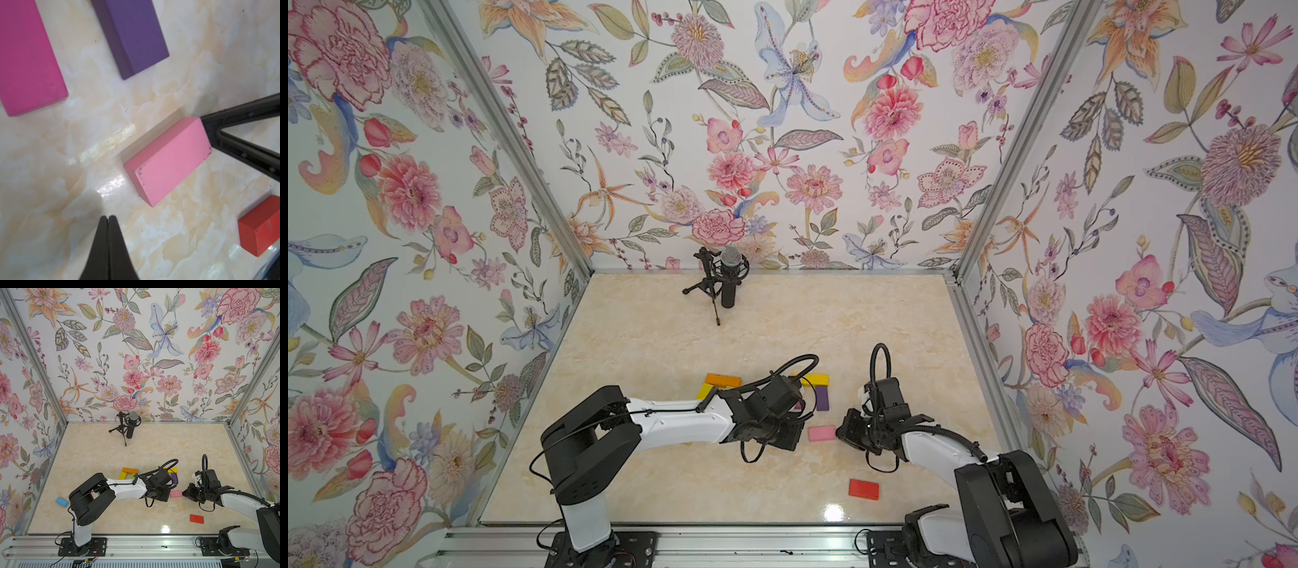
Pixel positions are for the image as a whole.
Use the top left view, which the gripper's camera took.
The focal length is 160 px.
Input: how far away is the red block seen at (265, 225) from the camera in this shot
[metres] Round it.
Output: About 0.18 m.
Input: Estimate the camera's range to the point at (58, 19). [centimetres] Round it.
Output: That's 8 cm.
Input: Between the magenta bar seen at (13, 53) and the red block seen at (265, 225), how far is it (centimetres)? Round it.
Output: ~23 cm
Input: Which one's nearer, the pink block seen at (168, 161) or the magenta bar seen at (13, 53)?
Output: It's the magenta bar.
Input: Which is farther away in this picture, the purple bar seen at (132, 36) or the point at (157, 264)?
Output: The point at (157, 264) is the more distant one.
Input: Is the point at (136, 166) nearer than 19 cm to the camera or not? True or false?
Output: True
